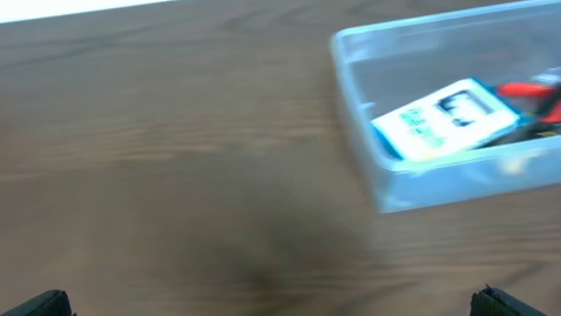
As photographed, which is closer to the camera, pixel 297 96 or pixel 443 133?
pixel 443 133

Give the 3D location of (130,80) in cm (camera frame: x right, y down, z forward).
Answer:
(-21.0, -10.8, 53.9)

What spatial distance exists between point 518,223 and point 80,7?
0.721 meters

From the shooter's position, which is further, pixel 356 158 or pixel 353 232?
pixel 356 158

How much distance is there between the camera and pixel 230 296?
340 millimetres

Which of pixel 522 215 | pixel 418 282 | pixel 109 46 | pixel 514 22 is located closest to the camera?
pixel 418 282

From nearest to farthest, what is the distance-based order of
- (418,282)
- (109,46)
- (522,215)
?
(418,282) → (522,215) → (109,46)

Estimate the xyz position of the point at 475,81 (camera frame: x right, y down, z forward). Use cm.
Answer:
(21.4, -8.3, 41.8)

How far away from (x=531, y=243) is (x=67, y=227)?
0.461 meters

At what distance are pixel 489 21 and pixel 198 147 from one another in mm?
357

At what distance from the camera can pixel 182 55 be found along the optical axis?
0.564 meters

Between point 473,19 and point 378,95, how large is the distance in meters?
0.130

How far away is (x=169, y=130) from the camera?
1.552ft

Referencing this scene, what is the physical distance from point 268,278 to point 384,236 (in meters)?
0.118

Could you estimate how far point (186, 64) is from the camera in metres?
0.551

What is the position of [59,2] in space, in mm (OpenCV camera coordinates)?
(-374, -261, 650)

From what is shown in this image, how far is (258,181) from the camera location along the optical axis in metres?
0.416

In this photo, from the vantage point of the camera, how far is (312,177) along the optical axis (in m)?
0.413

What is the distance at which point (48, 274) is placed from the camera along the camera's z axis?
1.204ft

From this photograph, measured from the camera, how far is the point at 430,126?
1.288 feet

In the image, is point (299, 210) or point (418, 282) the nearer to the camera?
point (418, 282)

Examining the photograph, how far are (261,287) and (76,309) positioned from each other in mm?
273

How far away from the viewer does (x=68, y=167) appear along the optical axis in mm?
449
